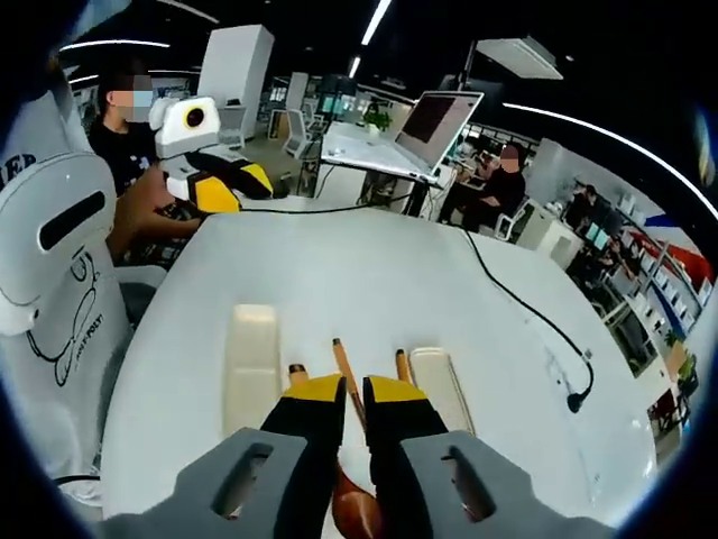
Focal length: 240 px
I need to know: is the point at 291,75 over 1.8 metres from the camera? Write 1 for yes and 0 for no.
1

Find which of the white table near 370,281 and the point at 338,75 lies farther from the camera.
point at 338,75

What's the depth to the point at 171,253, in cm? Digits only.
50.3

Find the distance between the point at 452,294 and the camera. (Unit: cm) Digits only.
36.4

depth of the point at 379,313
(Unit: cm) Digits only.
29.2

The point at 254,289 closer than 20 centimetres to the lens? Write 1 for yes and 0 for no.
0

